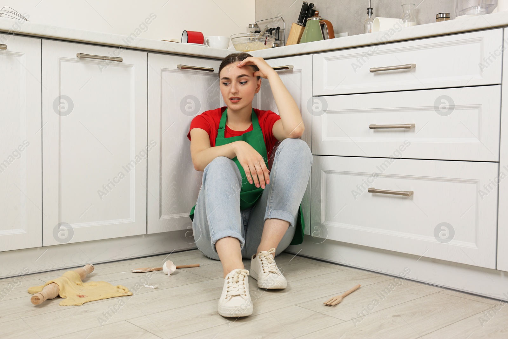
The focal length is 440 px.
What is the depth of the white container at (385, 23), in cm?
170.5
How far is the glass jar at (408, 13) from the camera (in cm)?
180.8
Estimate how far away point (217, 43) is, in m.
1.99
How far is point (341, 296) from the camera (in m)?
1.19
